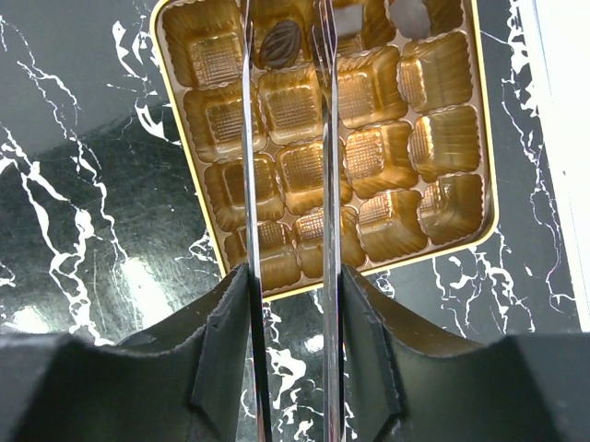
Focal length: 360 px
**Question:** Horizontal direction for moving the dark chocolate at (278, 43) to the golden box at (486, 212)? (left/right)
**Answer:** right

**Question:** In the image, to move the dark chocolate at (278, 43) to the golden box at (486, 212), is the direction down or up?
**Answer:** down

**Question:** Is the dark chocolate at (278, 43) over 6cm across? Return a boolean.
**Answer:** False

